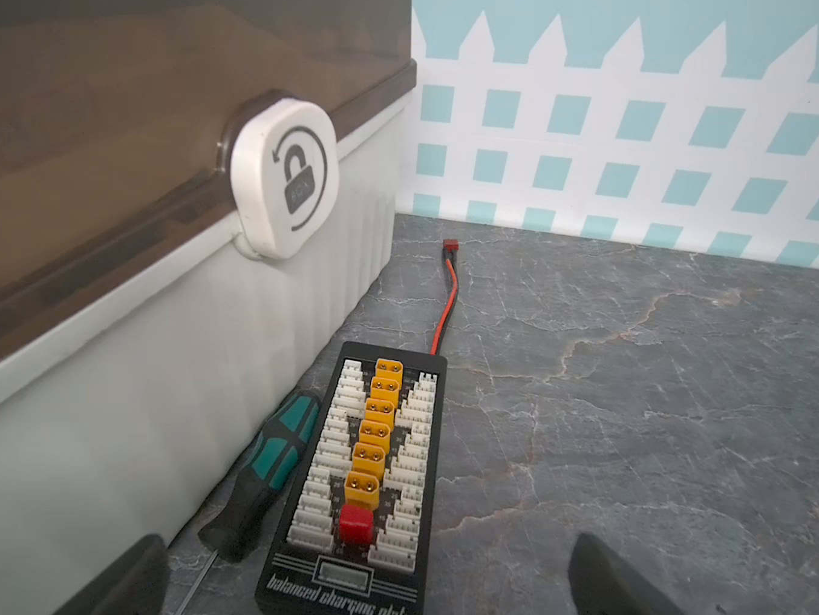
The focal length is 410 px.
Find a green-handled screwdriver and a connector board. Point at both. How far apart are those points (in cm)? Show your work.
Green-handled screwdriver: pixel (228, 535), depth ≈ 17.4 cm
Connector board: pixel (342, 580), depth ≈ 16.4 cm
Difference in the image plane ≈ 5.1 cm
Depth difference = 17.4 − 16.4 = 1.0 cm
Total distance = √(difference in the image plane² + depth difference²) = √(5.1² + 1.0²) = 5.2 cm
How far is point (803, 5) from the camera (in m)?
0.293
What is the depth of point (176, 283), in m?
0.125
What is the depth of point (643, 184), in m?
0.387
